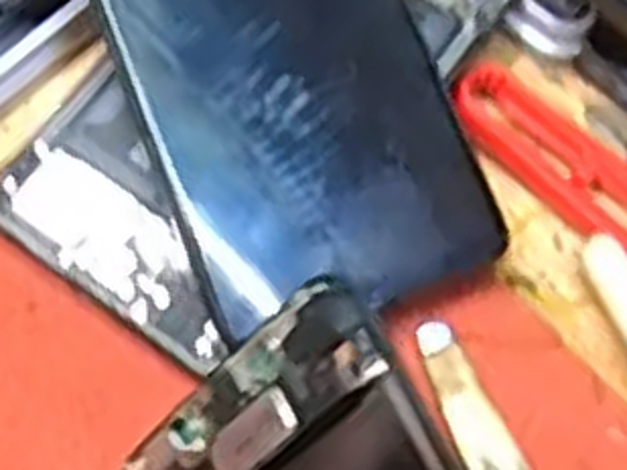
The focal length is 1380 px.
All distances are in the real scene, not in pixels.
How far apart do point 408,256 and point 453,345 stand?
0.023m

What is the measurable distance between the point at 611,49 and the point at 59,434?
168 millimetres

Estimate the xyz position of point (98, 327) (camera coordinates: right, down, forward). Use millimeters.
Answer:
(-49, 21, 315)

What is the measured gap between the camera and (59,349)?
0.313 m

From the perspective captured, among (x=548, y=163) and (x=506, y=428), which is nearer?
(x=506, y=428)

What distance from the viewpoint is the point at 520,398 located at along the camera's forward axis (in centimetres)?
31.7

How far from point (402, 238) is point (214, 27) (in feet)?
0.215

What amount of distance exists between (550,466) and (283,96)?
0.102 m

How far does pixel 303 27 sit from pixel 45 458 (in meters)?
0.115

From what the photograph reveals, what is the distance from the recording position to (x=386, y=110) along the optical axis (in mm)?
326

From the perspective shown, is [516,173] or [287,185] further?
[516,173]

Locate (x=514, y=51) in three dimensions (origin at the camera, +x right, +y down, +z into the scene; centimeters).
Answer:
(5.2, -4.8, 36.0)

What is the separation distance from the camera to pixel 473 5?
0.341 metres

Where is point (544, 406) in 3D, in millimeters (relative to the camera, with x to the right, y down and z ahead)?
(52, 38, 317)

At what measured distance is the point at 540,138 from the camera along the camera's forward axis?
0.346 meters

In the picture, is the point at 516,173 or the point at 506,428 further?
the point at 516,173

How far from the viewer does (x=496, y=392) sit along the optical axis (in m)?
0.317

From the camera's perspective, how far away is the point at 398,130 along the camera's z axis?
32.5 cm

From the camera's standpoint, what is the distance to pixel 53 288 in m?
0.317

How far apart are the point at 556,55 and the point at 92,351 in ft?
0.461

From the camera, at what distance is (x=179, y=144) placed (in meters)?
0.310
